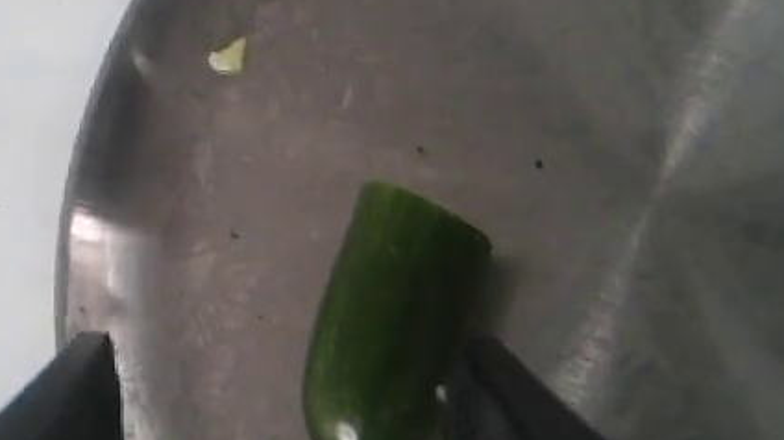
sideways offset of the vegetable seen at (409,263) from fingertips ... right: 0.024 meters
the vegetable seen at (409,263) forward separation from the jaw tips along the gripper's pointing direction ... 0.052 meters
